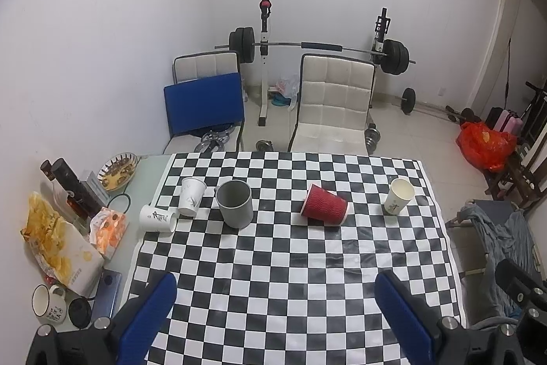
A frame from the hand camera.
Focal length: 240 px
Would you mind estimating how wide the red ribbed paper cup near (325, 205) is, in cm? Something like 7.6 centimeters.
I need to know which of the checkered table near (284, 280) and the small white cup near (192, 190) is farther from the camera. The small white cup, I'd say.
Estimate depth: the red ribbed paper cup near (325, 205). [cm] Approximately 59.4 centimeters.
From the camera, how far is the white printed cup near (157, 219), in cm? The depth is 58.9 centimeters.
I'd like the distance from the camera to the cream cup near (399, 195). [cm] 59.2 centimeters, roughly.
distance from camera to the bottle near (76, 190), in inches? It's 20.1 inches away.
